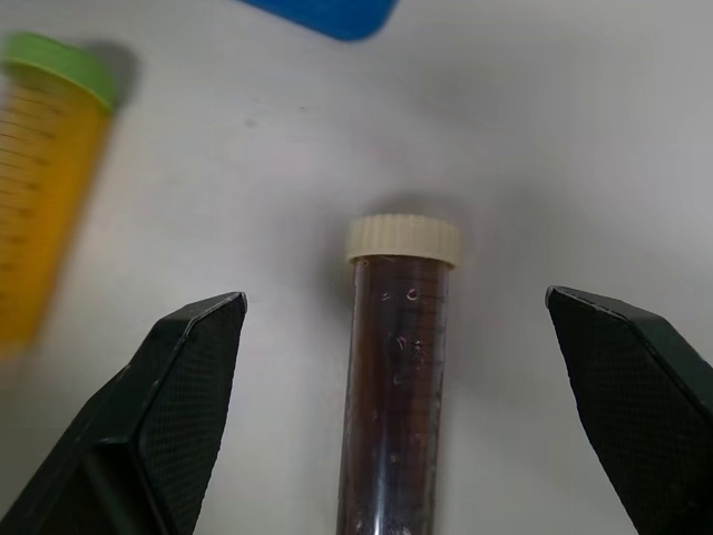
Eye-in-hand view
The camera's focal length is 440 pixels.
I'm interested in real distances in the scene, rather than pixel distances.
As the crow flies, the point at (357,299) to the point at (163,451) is 7.8cm.
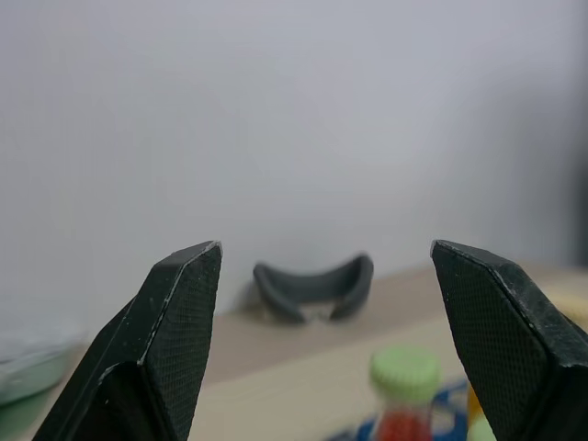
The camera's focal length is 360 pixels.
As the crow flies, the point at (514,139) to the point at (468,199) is 19.2cm.
